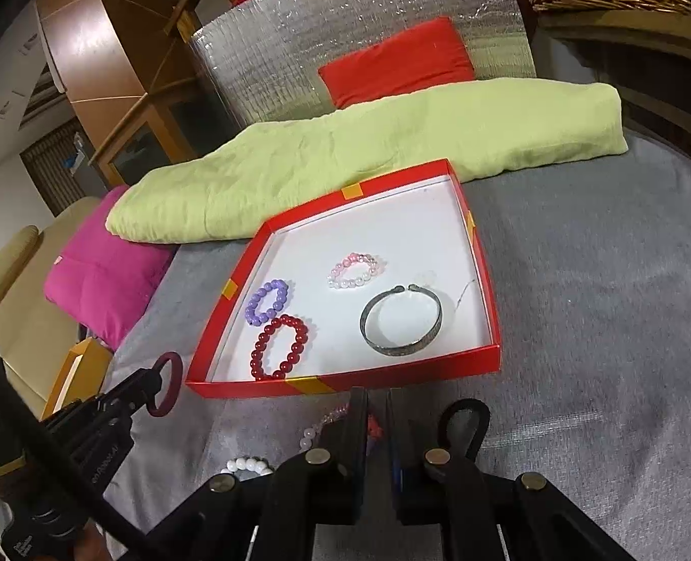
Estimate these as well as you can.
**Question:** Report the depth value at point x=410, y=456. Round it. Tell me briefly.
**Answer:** About 8 centimetres from the camera.

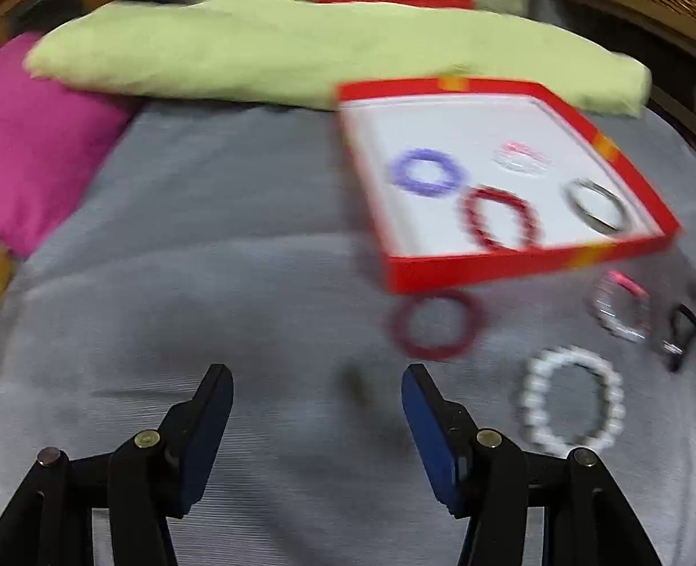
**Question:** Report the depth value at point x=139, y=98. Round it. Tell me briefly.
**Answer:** About 36 centimetres from the camera.

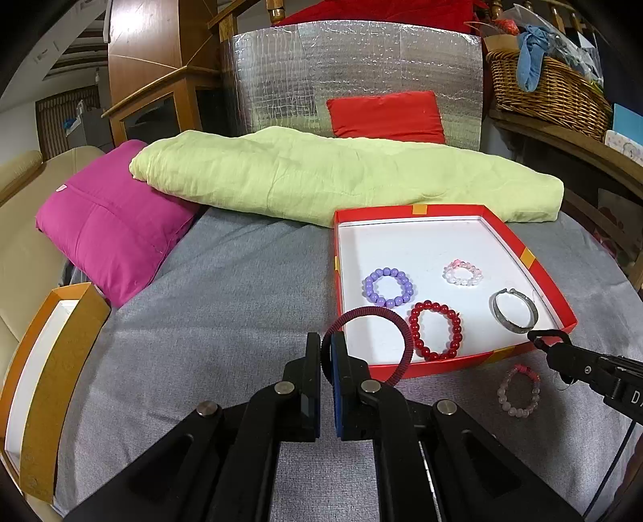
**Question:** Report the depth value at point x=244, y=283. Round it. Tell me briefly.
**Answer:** About 30 centimetres from the camera.

